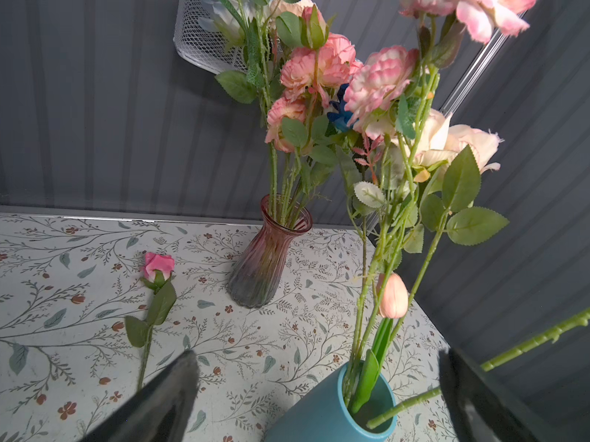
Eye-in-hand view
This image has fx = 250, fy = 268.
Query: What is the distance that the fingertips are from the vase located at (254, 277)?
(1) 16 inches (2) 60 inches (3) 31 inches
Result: (1)
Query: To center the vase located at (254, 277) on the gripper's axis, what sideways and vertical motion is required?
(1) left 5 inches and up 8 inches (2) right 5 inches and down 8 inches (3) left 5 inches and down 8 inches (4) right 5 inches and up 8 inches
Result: (3)
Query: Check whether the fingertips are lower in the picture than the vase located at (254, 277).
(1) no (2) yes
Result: (2)
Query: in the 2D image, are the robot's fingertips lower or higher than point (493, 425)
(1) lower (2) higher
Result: (2)
